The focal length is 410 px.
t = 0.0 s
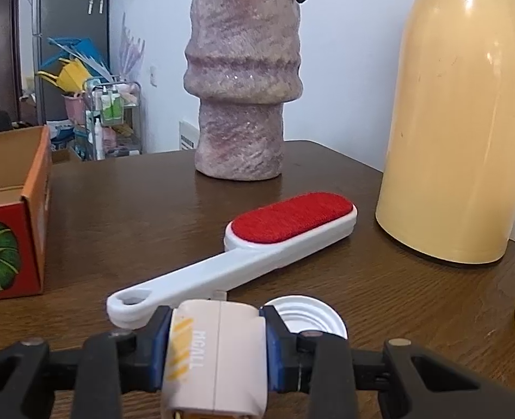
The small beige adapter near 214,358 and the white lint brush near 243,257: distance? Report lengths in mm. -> roughly 166 mm
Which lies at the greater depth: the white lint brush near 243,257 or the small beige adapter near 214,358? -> the white lint brush
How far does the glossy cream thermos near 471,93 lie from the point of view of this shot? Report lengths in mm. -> roughly 274 mm
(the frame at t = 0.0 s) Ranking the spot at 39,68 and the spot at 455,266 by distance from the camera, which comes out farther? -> the spot at 39,68
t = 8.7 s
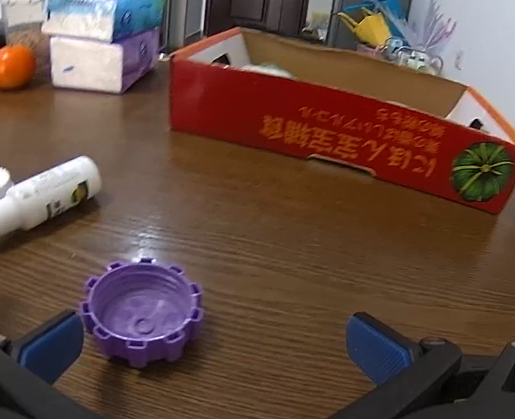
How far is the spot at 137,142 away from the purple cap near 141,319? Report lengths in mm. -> roughly 207 mm
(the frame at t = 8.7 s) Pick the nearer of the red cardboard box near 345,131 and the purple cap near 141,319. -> the purple cap
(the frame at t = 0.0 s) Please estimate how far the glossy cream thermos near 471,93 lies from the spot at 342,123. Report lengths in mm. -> roughly 436 mm
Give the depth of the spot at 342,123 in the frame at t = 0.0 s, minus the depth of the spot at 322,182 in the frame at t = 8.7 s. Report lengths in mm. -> 380 mm
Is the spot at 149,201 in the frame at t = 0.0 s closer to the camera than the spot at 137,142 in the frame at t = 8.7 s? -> no
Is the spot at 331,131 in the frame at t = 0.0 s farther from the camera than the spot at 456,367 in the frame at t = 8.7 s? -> yes
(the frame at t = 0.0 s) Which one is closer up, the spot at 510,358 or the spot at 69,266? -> the spot at 510,358
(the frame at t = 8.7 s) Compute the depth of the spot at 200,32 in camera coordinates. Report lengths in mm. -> roughly 4362 mm
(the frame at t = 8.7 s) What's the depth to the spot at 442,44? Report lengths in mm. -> roughly 1844 mm
